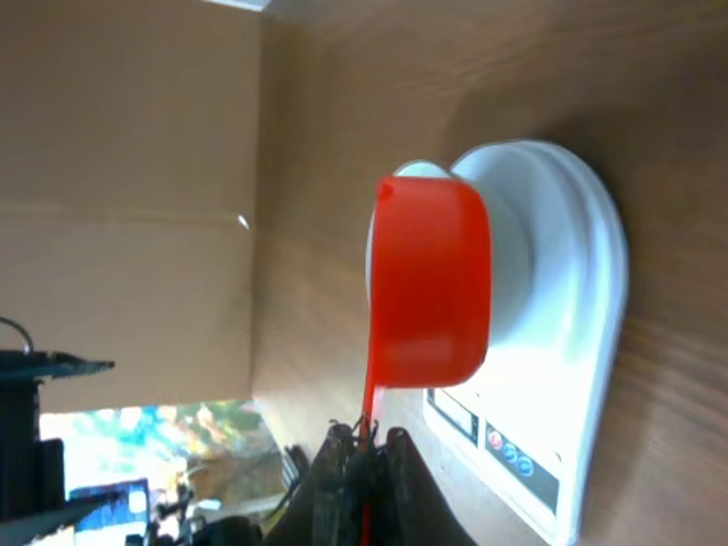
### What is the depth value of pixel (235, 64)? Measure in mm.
Looks like 985 mm.

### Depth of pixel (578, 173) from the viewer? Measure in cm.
Looks like 25.1 cm.

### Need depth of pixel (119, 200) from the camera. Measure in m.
I'd say 0.958 m.

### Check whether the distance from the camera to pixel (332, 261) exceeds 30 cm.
Yes.

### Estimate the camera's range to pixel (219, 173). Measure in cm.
101.3 cm, roughly.

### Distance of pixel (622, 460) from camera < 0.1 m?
No.

